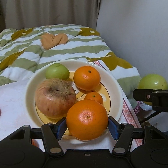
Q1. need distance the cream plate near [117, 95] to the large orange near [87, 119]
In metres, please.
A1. 0.125 m

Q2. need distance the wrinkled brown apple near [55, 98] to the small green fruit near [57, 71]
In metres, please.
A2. 0.079 m

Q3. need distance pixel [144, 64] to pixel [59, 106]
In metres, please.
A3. 0.693 m

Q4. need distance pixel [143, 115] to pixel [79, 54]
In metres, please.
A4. 0.610 m

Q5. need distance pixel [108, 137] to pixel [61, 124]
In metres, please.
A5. 0.114 m

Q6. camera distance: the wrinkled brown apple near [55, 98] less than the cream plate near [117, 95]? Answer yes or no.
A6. yes

